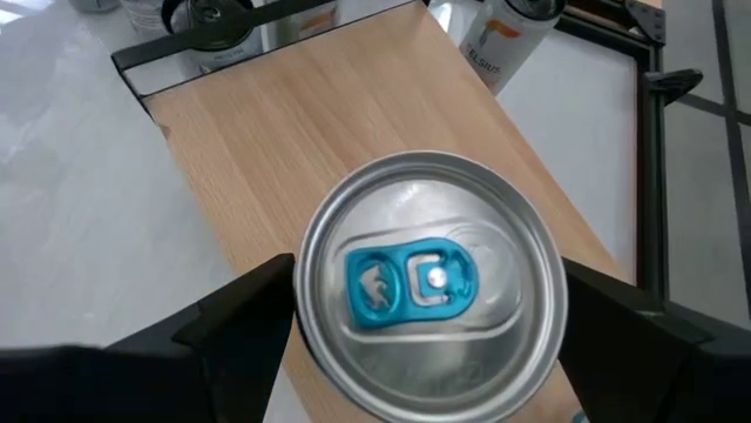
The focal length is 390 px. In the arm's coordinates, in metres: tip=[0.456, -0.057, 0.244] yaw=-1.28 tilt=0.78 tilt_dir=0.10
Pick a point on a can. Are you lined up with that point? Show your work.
Can: at (431, 276)
Where the gripper would land, going straight down: (413, 275)
Error right in the picture ≈ -0.003 m
Error up in the picture ≈ -0.005 m
Picture right, in the arm's axes = (cos(yaw), sin(yaw)) = (cos(-1.28), sin(-1.28)) = (0.287, -0.958)
Picture up, in the arm's axes = (-sin(yaw), cos(yaw)) = (0.958, 0.287)
Move = error right * picture right + error up * picture up = -0.003 * (0.287, -0.958) + (-0.005) * (0.958, 0.287) = (-0.006, 0.001) m
Target = tip + move = (0.456, -0.057) + (-0.006, 0.001) = (0.450, -0.056) m
Distance to move = sqrt((-0.006)^2 + 0.001^2) = 0.006 m
Lined up (within 0.02 m)? 0.006 < 0.02, so yes
